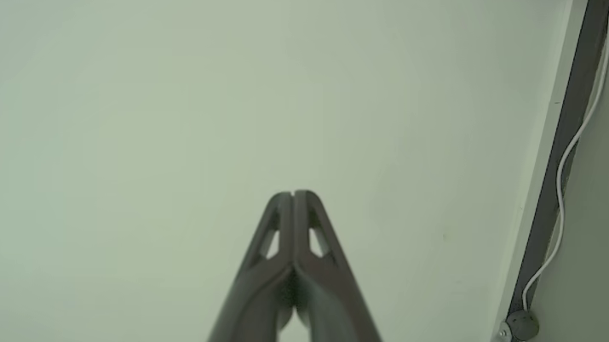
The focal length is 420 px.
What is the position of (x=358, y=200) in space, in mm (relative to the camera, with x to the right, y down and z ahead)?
(91, 50, 724)

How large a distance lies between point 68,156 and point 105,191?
7.7 centimetres

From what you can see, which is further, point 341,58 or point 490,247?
point 490,247

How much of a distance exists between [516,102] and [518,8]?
0.462 feet

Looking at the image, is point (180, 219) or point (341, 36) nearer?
point (341, 36)

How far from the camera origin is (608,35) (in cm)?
60.6

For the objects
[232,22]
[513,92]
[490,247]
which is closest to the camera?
[232,22]

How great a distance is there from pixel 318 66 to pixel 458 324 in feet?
2.007

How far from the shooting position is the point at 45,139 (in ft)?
1.991

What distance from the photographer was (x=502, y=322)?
0.861m

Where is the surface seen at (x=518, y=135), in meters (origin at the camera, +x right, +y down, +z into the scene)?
(0.343, -0.057, 0.694)

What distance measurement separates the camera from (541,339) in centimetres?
82.7

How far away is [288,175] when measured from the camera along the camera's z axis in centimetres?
69.1

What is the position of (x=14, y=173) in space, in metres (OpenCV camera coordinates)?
(-0.450, 0.003, 0.624)

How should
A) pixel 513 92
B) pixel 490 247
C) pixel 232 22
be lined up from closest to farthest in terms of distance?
pixel 232 22
pixel 513 92
pixel 490 247

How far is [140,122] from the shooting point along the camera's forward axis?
615mm

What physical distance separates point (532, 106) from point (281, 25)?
0.411m

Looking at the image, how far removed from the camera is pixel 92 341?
0.800m

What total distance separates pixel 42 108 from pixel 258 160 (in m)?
0.326

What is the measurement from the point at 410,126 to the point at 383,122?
0.045m

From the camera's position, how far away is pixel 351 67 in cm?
61.7

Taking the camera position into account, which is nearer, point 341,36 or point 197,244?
point 341,36

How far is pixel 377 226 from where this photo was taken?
29.66 inches
